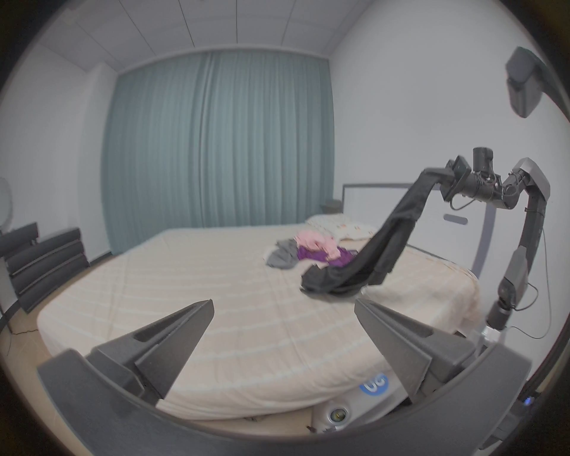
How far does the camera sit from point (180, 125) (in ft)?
4.70

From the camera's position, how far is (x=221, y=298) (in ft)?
1.59

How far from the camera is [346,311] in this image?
1.390 feet

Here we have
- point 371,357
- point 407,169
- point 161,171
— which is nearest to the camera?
point 371,357

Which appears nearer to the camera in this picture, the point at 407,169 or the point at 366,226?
the point at 407,169

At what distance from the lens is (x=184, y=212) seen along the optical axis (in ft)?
5.52

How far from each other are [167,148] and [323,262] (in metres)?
2.11

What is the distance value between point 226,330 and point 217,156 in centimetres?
180.6

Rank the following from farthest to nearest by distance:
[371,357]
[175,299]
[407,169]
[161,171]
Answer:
[161,171] > [407,169] > [175,299] > [371,357]

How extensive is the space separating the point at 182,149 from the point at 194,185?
46.5 centimetres

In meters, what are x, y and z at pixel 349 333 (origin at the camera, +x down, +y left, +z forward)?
(0.283, -0.173, 0.341)

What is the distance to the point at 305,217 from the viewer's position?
6.745 ft

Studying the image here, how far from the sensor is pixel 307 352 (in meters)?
0.30

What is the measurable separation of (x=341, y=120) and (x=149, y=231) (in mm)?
2858

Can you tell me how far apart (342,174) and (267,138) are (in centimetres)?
100.8

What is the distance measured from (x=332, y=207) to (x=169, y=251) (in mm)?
1711

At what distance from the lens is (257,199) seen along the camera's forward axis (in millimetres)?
1837

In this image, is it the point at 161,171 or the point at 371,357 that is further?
the point at 161,171

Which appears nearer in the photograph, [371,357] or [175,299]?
[371,357]

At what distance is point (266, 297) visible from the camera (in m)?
0.50

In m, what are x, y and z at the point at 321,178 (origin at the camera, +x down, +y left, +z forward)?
(-0.655, -0.491, 1.975)

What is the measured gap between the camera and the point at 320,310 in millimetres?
441

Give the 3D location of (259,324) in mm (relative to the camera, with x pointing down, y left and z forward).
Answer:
(270, 68, 384)
